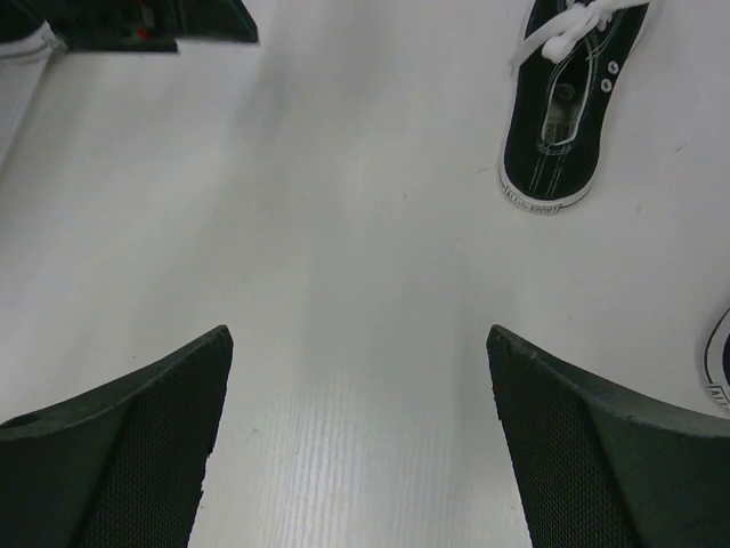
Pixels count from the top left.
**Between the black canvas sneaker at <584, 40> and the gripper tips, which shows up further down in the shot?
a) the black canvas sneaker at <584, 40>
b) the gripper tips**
b) the gripper tips

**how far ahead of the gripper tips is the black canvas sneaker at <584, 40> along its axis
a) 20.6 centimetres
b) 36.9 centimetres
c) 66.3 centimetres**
a) 20.6 centimetres

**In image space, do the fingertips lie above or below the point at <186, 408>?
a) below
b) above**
b) above

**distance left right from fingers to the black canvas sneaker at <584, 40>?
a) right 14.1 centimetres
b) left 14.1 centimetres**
a) right 14.1 centimetres

